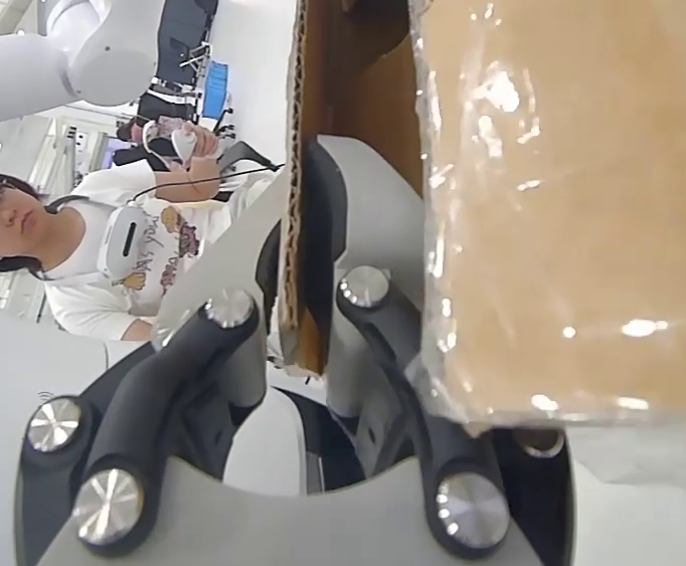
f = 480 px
Operator: How much depth separates the point at (126, 79) from the point at (35, 223)? Use inches.
Robot: by 17.6 in
Operator: the point at (279, 551) vs the point at (277, 454), which is further away
Robot: That would be the point at (277, 454).
Operator: Is it the case that the point at (145, 286) is closer to the camera than the point at (71, 140)? Reply YES or NO.
Robot: YES
Operator: what's the real distance the point at (71, 140) to the point at (145, 286)
Use inches.
Robot: Roughly 201.8 in.
Operator: From where this photo was taken, how far away is the point at (130, 37)? Use inches.
Robot: Roughly 17.4 in from the viewpoint.
